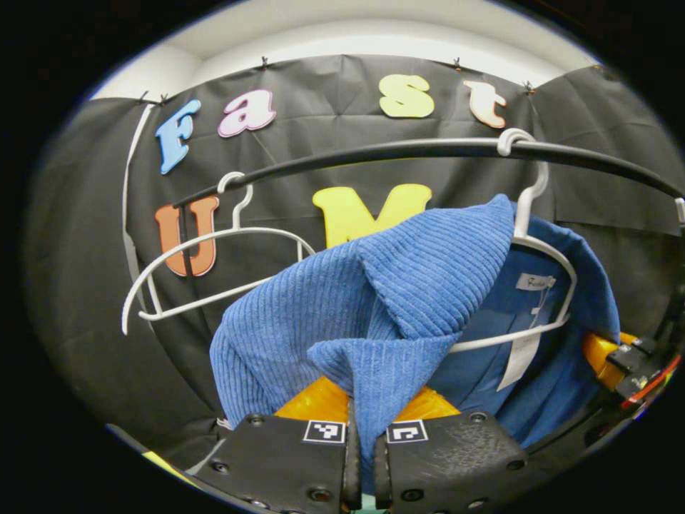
**Question:** Quick one: the dark rail at (412, 148) or the point at (424, 253), which is farther out from the camera?
**Answer:** dark rail at (412, 148)

**Question:** Estimate how far from the lens the blue ribbed garment at (404, 285) is. [centimeters] Roughly is fine. Number only.
**Answer:** 10

**Question:** In terms of depth, which comes first from the camera: the point at (383, 163) or the point at (463, 235)?
**Answer:** point at (463, 235)

**Question:** Can you tell how far the point at (248, 351) is from the camera (centimeters)? Roughly is fine. Number only.
**Answer:** 12

**Question:** Can you see whether the point at (462, 181) or the point at (267, 300) is farther from the camera?
**Answer:** point at (462, 181)

